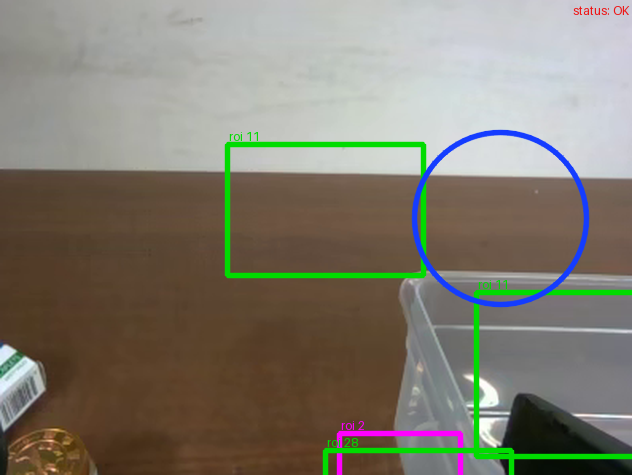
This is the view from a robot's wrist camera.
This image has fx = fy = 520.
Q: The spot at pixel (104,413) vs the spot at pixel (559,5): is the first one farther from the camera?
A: Nope
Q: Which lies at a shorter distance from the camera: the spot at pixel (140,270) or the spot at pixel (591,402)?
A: The spot at pixel (591,402)
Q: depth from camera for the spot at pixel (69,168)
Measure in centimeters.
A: 58.8 centimeters
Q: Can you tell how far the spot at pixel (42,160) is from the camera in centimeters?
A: 57.7 centimeters
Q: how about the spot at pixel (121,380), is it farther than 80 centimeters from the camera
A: Nope
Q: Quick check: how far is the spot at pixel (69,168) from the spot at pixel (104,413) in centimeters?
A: 38.4 centimeters
